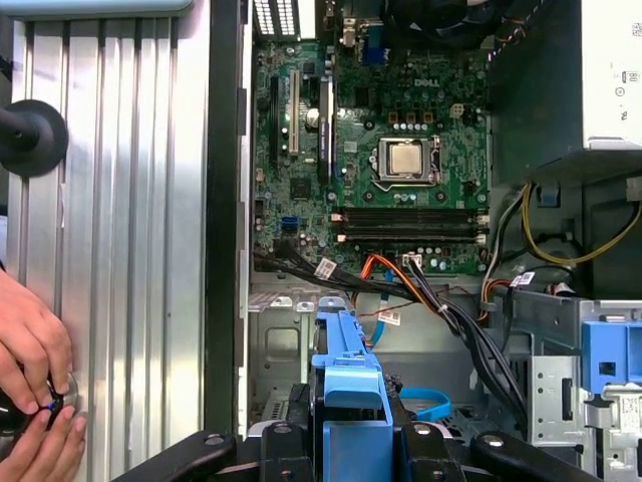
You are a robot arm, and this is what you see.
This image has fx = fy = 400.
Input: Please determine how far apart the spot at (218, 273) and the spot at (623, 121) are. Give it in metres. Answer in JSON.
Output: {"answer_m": 0.296}
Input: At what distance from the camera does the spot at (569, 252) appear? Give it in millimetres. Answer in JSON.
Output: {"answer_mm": 419}
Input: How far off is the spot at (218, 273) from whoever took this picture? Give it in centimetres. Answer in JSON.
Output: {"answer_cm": 25.4}
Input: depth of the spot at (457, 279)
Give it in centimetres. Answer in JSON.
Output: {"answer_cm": 42.3}
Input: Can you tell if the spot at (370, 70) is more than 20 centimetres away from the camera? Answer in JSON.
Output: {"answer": true}
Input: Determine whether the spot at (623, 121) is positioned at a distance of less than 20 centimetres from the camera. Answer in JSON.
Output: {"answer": false}
